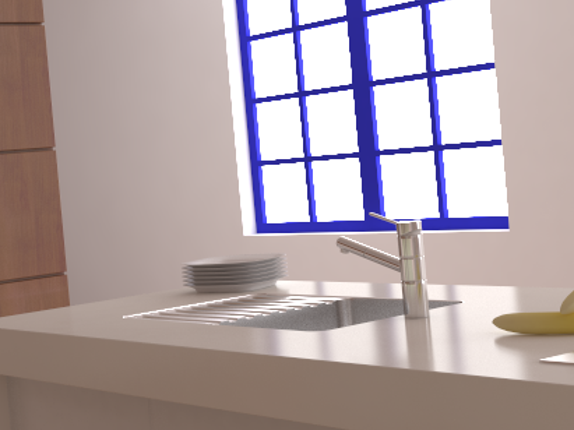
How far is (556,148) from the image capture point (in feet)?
17.2

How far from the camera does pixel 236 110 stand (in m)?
6.69

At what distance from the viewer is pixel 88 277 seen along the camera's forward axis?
7834 millimetres

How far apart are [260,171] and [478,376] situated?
510 cm

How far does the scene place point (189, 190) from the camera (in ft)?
23.0

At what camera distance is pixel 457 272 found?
5.67 meters

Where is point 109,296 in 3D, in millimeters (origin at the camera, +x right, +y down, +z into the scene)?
(-1104, 512, 7681)

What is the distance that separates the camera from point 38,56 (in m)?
3.85

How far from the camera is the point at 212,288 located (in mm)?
2939

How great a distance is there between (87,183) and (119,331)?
5.48m

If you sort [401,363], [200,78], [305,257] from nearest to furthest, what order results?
[401,363] → [305,257] → [200,78]

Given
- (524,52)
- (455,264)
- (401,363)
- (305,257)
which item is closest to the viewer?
(401,363)

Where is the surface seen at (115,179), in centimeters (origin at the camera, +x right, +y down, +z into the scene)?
(-105, -22, 752)

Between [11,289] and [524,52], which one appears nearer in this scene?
[11,289]

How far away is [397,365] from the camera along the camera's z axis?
1777 mm

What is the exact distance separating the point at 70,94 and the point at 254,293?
5.19 m

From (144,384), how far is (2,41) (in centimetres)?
189

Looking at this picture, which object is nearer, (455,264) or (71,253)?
(455,264)

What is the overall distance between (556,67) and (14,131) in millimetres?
2412

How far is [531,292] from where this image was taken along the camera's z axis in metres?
2.50

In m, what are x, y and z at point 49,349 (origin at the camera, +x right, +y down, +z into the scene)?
(-0.47, 0.27, 2.42)

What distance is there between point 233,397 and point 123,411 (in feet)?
1.29

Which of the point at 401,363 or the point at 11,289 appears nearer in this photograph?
the point at 401,363
